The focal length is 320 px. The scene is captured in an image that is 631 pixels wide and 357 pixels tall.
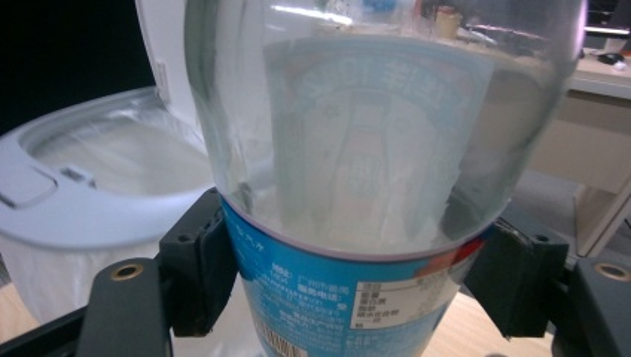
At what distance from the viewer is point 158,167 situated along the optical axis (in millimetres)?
311

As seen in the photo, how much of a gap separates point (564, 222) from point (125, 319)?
6.565 ft

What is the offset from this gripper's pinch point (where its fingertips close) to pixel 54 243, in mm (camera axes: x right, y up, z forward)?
(-124, -22, 29)

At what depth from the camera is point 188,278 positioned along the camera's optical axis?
69 mm

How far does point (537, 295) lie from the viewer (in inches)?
2.77

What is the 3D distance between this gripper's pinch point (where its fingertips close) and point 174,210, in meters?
0.092

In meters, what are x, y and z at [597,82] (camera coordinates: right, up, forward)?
(0.974, 0.330, 1.107)

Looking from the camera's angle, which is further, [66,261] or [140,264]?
[66,261]

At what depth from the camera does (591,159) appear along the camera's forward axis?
1245mm

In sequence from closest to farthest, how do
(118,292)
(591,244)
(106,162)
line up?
(118,292) → (106,162) → (591,244)

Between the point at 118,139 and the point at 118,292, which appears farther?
the point at 118,139

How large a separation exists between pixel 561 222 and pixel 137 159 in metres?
1.906

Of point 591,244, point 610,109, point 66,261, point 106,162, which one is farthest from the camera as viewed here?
point 591,244

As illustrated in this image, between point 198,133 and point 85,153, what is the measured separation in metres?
0.092

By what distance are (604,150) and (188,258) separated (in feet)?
5.261

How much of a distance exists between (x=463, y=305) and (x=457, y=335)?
0.150ft

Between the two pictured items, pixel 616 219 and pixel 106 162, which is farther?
pixel 616 219

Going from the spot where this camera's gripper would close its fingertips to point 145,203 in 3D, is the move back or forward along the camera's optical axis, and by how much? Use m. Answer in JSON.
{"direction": "forward", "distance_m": 0.048}

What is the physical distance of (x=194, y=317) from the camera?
72 millimetres

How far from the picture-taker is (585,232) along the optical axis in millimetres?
1407

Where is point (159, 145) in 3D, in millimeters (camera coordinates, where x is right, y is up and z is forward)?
(-147, 32, 306)

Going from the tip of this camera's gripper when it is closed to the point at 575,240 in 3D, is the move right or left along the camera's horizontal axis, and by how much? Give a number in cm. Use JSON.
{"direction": "right", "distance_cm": 119.7}

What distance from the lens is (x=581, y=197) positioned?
65.00 inches

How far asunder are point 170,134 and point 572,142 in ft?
4.850

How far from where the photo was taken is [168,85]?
0.304m

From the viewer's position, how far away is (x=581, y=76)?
1.137 metres

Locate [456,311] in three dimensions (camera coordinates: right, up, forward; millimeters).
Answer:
(176, -166, 401)
